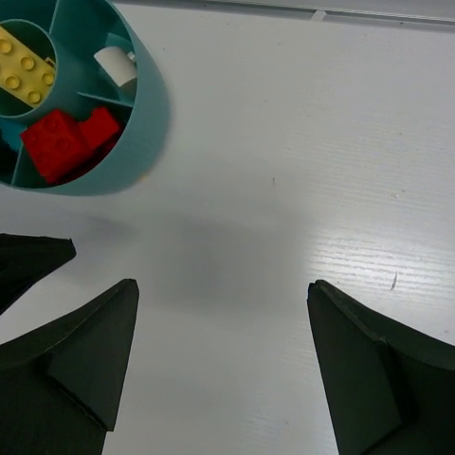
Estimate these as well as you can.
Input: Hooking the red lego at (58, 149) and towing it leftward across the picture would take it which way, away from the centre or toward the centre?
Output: away from the centre
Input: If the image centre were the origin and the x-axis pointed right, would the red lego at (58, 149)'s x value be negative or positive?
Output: negative
